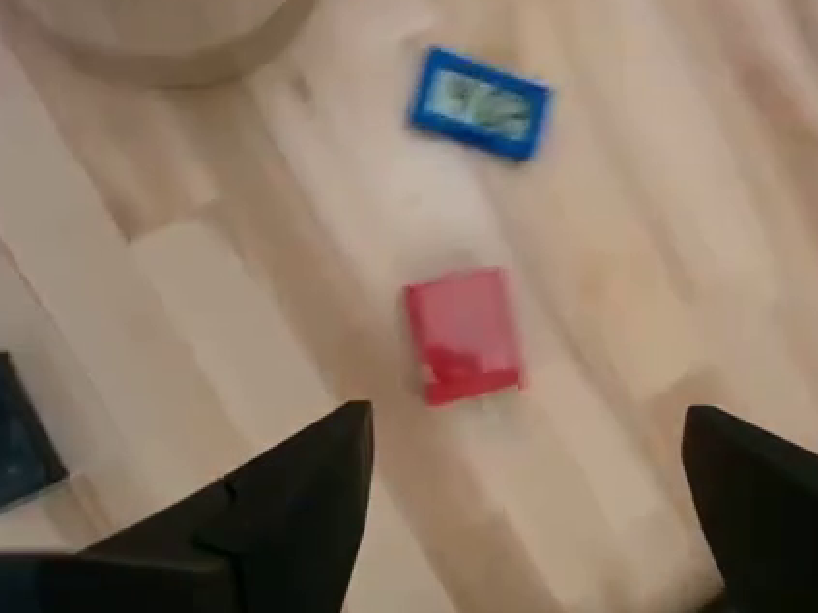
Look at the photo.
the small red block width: 4.5 centimeters
